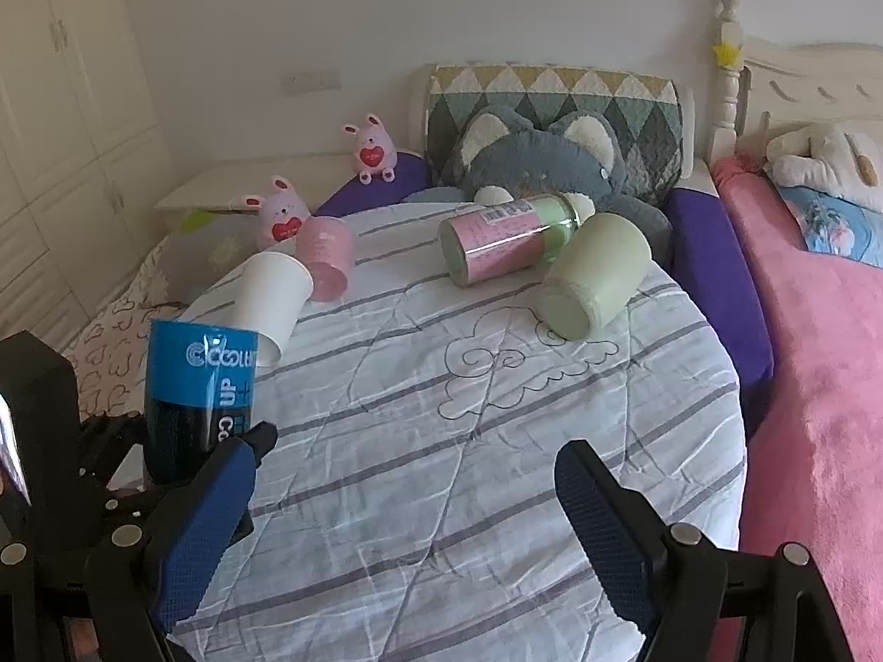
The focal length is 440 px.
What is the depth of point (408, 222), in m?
0.544
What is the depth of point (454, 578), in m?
0.224
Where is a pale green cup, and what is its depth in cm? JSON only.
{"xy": [594, 276], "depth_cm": 32.6}
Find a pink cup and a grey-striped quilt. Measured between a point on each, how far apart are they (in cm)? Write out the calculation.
Pink cup: at (327, 254), depth ≈ 41.9 cm
Grey-striped quilt: at (483, 448), depth ≈ 29.0 cm
Gap in the image plane ≈ 19.9 cm
Depth gap = 41.9 - 29.0 = 12.9 cm
Straight-line distance = √(gap in the image plane² + depth gap²) = √(19.9² + 12.9²) = 23.7 cm
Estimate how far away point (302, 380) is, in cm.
36.3
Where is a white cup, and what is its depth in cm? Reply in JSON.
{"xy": [271, 304], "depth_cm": 37.0}
